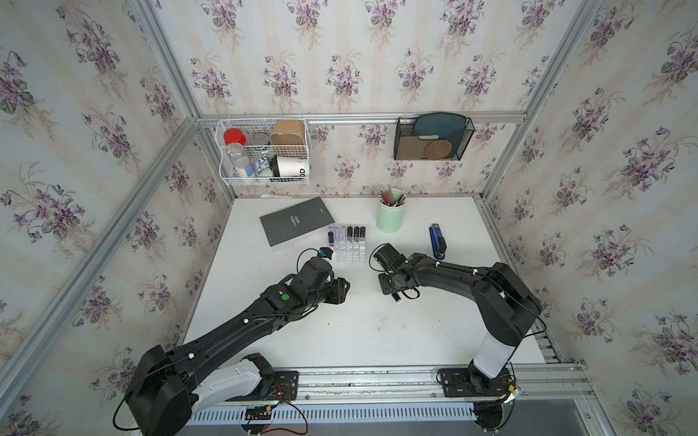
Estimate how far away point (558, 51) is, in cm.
81.2
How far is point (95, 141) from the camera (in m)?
0.60
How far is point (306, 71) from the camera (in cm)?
87.1
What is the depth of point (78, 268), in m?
0.55
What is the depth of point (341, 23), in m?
0.78
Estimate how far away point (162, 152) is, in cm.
79.8
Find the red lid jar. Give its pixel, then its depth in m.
(231, 135), 0.930 m
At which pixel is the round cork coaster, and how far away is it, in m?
(435, 150), 0.994 m
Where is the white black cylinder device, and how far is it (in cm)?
(281, 166), 94.1 cm
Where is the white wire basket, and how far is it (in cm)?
(270, 150), 94.5 cm
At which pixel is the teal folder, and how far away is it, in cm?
(443, 126), 94.4 cm
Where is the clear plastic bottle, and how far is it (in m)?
(239, 162), 0.929 m
